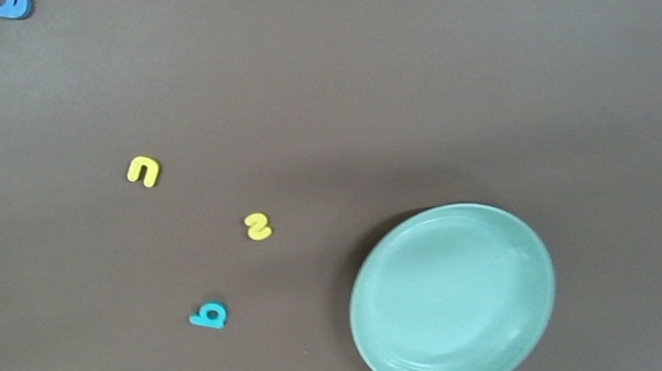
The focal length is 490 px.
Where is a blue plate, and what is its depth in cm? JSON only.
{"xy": [453, 292], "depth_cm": 47.7}
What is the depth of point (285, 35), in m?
0.401
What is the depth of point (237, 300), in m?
0.462
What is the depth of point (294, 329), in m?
0.476
